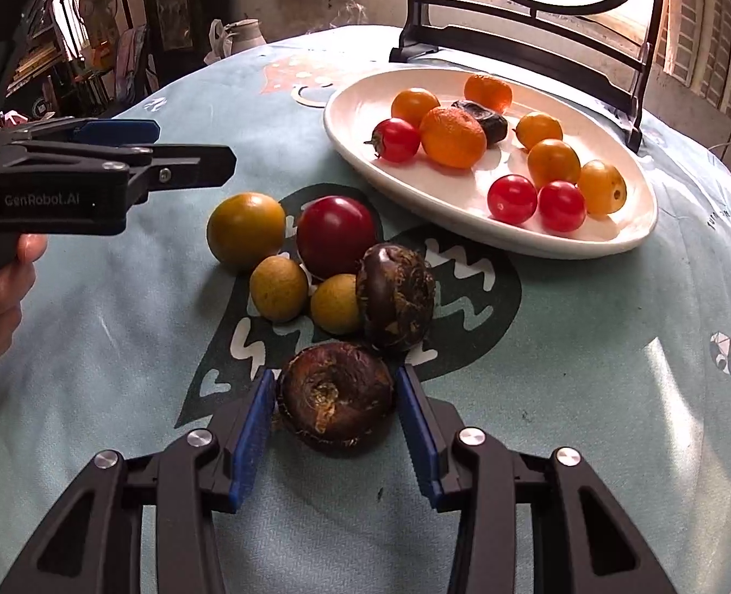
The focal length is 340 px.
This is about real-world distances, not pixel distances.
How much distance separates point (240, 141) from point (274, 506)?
0.848ft

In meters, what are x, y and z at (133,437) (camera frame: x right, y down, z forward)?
(-0.100, 0.063, 0.111)

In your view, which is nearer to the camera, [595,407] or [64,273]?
[595,407]

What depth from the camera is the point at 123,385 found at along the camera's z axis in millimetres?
124

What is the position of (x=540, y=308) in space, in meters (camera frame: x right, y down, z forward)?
(0.087, 0.006, 0.149)

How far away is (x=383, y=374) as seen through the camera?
0.113 metres

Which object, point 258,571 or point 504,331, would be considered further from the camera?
point 504,331

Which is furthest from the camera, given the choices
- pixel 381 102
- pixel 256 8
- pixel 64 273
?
pixel 256 8

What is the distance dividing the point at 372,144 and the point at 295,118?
0.372 feet

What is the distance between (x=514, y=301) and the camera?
0.152 m

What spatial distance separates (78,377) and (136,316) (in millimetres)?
49

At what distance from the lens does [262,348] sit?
0.141 m

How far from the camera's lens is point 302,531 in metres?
0.097

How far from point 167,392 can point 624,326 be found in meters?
0.230

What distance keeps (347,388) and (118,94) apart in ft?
7.000

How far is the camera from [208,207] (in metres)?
0.194

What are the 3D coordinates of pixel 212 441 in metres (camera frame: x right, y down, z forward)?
(-0.038, 0.037, 0.072)

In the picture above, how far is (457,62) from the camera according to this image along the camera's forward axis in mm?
390

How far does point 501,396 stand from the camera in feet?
0.416

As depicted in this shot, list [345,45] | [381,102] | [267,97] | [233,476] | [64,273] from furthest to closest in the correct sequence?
1. [345,45]
2. [267,97]
3. [381,102]
4. [64,273]
5. [233,476]

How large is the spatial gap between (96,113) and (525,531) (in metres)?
3.485

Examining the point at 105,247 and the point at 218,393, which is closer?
the point at 218,393

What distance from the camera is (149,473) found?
6.3cm
